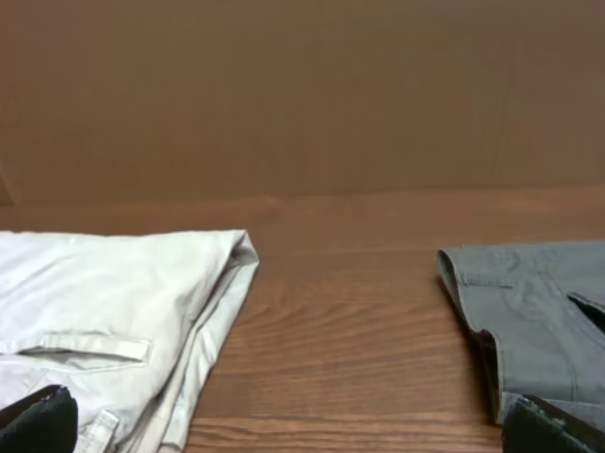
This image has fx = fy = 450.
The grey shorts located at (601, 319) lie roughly 31.0 centimetres from the fingertips.
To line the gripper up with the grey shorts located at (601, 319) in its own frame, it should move 21.6 centimetres to the right and 11.0 centimetres down.
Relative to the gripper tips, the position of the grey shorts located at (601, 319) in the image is higher.
